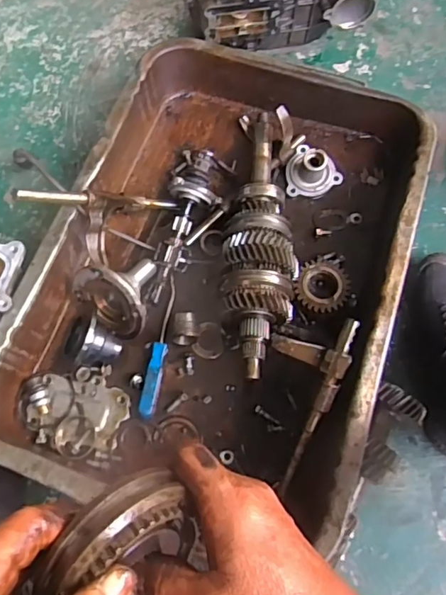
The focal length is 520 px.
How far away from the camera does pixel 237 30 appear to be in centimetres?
76.9

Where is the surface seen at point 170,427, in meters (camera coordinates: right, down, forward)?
(-0.068, 0.164, 0.685)

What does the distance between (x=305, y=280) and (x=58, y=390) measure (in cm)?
36.0

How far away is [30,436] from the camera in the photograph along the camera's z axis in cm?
67.0

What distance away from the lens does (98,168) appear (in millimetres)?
684

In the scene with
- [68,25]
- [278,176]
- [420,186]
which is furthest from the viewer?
[68,25]

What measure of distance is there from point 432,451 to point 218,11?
2.212 ft

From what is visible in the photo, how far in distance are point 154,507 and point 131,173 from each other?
603mm

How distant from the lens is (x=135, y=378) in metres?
0.691

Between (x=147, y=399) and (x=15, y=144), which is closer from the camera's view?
(x=147, y=399)

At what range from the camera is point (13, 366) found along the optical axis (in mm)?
641

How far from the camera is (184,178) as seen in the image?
27.77 inches

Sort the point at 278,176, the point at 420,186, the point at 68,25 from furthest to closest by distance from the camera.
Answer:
the point at 68,25, the point at 278,176, the point at 420,186

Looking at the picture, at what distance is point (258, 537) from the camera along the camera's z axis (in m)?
0.252

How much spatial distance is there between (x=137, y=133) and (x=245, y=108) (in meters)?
0.172

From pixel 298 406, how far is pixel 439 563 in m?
0.227

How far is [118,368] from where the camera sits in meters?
0.706

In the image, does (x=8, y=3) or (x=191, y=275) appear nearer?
(x=191, y=275)

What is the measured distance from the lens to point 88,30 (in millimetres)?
868

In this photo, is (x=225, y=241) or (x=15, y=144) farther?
(x=15, y=144)

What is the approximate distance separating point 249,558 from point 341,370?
1.274ft

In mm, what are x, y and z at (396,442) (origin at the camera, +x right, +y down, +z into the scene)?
(213, 175, 678)

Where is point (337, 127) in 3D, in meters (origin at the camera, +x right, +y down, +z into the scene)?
(0.172, -0.258, 0.772)
